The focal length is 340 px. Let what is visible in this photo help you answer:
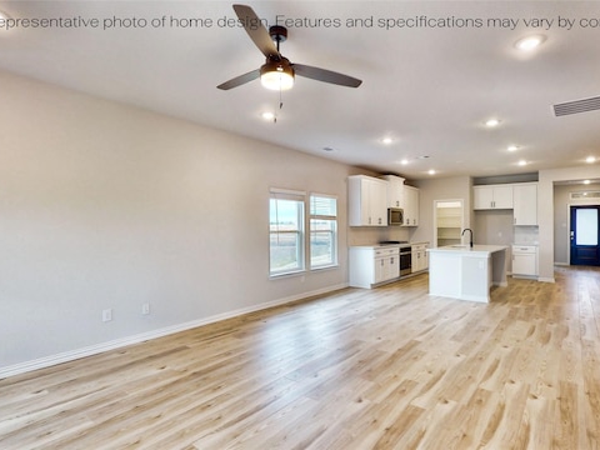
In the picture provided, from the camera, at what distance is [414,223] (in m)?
9.12

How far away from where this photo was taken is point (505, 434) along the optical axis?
2.03 metres

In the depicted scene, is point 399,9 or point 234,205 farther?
point 234,205

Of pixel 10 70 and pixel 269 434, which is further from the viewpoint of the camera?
pixel 10 70

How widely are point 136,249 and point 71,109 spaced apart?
1542 mm

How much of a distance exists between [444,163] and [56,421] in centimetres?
699

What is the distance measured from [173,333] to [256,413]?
7.25 feet

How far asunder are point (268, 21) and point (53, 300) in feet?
10.4

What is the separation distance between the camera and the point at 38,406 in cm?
265

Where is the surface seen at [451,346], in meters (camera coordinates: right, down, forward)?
(1.65, 1.32, 3.56)

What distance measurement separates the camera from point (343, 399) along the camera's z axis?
256 centimetres

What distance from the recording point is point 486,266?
543cm

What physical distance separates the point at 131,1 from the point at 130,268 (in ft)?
8.87

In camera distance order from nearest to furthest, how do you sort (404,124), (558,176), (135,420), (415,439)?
(415,439)
(135,420)
(404,124)
(558,176)

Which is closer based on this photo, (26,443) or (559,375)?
(26,443)

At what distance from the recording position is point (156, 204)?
416 cm

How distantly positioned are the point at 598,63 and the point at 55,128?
4.85 m

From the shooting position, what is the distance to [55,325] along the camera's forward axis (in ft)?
11.3

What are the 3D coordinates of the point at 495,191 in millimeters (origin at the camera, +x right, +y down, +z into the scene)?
(5056, -854, 8377)

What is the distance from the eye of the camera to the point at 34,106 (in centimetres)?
335

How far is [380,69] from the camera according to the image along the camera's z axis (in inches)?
112

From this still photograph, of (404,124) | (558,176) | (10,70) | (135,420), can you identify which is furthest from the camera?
(558,176)

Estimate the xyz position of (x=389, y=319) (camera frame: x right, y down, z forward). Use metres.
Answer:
(1.26, 1.31, 4.64)
